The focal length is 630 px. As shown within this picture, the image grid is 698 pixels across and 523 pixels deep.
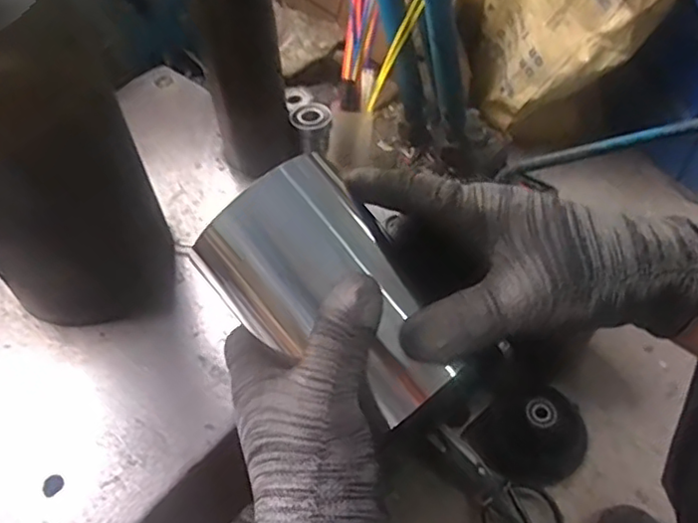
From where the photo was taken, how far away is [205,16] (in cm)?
47.3

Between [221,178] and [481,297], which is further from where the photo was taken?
[221,178]

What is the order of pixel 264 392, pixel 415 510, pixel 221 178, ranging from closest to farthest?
pixel 264 392, pixel 221 178, pixel 415 510

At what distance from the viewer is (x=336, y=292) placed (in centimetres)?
28.0

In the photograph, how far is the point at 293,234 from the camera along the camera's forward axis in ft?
1.052

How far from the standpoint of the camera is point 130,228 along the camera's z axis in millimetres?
474

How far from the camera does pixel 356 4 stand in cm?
64.6

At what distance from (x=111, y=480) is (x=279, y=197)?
0.786 feet

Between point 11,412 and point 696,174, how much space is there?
1.149 metres

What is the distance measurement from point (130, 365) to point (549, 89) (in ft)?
2.810

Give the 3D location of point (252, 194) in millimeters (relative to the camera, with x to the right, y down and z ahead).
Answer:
(-49, -34, 321)

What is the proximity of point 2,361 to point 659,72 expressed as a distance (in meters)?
1.146

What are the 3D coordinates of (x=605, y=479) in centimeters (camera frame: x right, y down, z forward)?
(34.6, 29.5, 85.1)

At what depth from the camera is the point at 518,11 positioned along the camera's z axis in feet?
3.484

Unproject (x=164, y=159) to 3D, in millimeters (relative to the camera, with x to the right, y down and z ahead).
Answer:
(-179, -99, 615)

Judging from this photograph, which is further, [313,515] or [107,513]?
[107,513]

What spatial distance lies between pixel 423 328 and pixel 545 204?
0.278 ft

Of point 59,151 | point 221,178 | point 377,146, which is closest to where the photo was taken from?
point 59,151

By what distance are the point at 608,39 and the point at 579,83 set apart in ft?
0.356

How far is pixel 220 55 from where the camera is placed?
49.6 cm

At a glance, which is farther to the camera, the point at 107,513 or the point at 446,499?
the point at 446,499

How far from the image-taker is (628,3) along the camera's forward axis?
0.873 meters

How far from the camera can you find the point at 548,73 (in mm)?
1050
